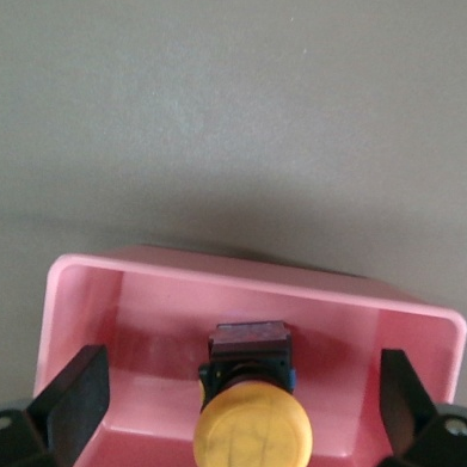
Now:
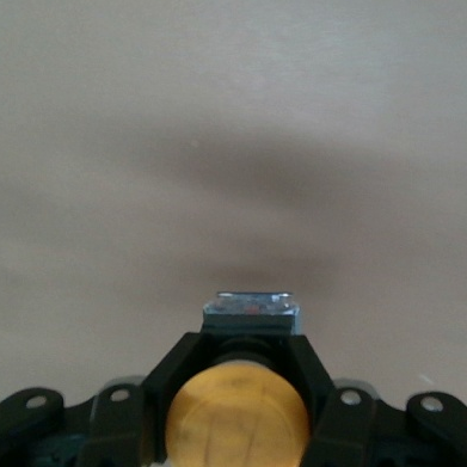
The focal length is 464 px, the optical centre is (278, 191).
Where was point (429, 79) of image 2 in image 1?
out of view
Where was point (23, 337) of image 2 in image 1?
out of view
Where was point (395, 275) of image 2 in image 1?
out of view
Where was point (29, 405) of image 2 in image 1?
on the gripper
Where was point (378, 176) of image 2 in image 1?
out of view
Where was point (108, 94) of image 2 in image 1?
out of view
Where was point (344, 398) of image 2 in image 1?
on the gripper
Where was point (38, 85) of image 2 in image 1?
out of view
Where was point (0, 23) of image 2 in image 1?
out of view
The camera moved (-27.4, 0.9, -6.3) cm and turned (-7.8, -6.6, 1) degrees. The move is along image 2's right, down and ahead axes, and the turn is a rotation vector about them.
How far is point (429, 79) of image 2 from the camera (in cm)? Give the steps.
Match in image 1: out of view, so can't triangulate
Depth: about 28.5 cm
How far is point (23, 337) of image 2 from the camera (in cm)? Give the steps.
Match in image 1: out of view, so can't triangulate
Depth: about 32.5 cm
